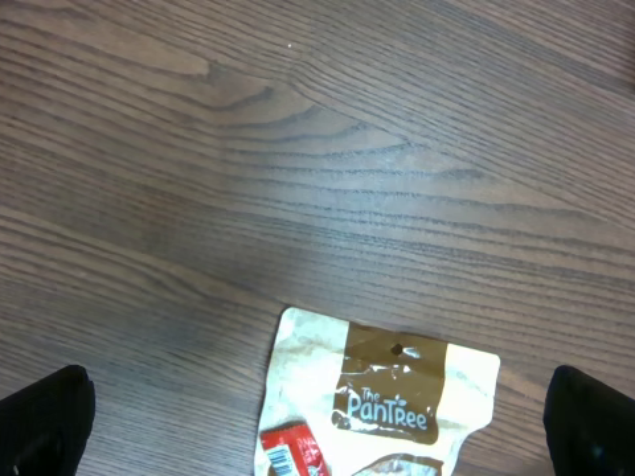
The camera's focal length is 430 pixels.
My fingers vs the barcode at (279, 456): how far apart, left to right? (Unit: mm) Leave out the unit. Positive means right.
-20
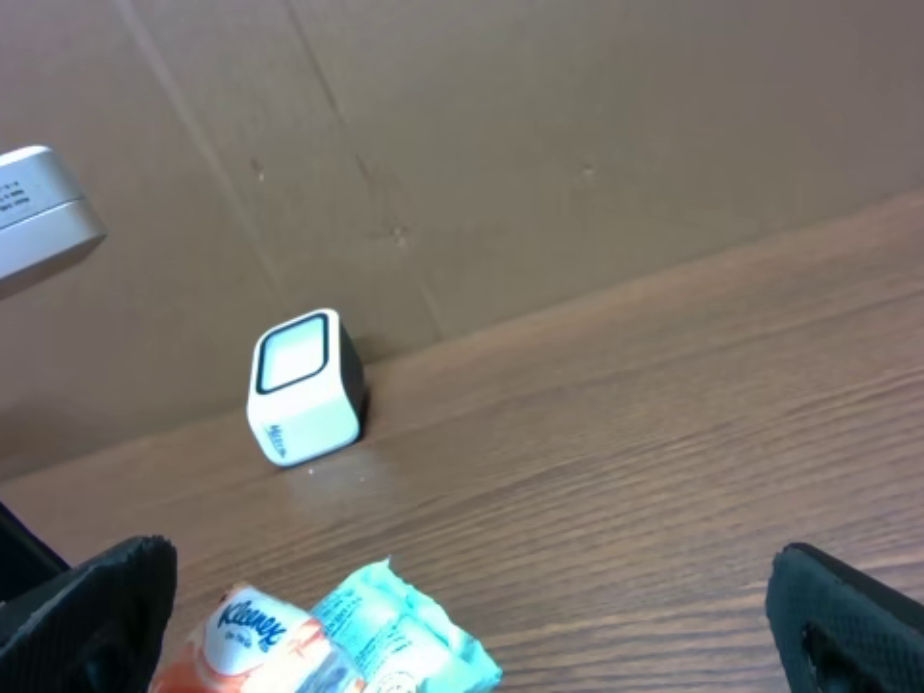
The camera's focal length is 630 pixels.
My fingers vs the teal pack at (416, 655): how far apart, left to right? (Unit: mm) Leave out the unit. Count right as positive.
-17
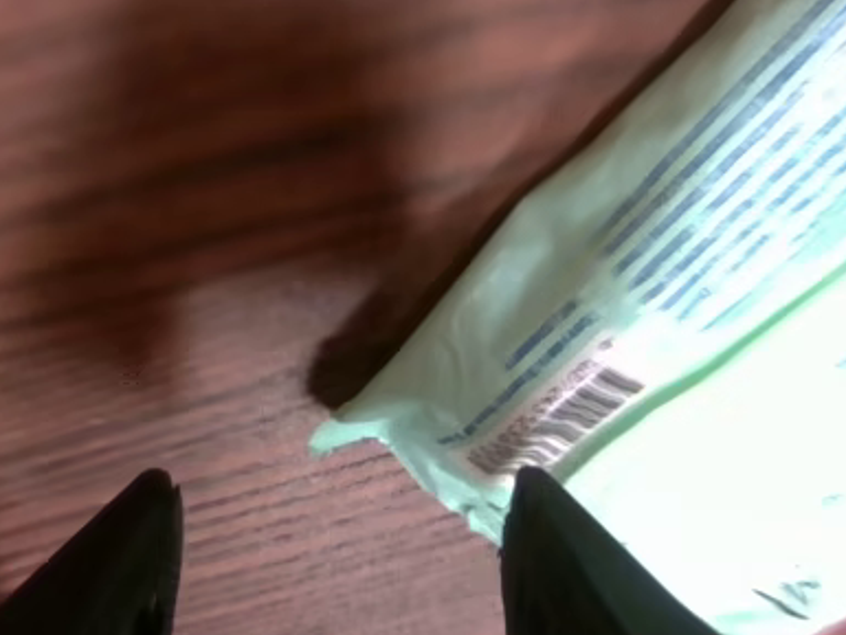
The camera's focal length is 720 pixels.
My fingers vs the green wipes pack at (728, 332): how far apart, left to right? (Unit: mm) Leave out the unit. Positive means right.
51
